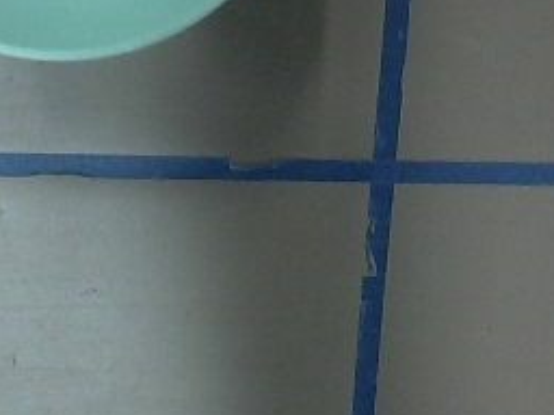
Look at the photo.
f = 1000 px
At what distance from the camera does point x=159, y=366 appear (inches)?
17.0

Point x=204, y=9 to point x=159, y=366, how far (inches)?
7.1

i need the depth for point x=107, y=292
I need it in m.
0.420

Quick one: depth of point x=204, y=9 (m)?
0.312

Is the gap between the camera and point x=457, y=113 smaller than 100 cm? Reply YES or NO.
YES.

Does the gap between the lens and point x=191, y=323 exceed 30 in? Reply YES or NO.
NO.

